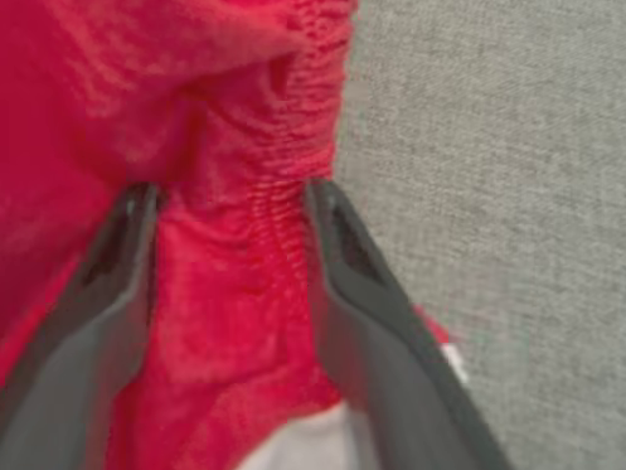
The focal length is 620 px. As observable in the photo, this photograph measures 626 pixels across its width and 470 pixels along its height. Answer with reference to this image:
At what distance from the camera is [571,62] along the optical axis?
0.487 ft

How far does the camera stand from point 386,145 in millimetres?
132

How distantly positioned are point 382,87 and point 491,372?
6.2 centimetres

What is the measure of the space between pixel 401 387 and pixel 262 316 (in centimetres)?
3.8

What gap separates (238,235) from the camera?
0.114m

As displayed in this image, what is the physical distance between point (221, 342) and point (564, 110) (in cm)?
8.9

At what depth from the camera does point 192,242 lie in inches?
4.43

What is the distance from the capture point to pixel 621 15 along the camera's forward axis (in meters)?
0.158

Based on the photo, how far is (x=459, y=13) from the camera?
0.499ft

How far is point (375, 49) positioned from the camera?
0.143m

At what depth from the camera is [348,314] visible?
8.5cm

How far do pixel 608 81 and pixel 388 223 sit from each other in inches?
2.55

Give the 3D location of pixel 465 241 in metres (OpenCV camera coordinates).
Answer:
(0.028, 0.001, 0.124)

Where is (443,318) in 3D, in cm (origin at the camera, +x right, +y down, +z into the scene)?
(2.2, 1.4, 11.7)

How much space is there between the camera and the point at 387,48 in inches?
5.65

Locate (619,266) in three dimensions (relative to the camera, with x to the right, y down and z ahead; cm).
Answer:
(5.5, 0.5, 12.6)
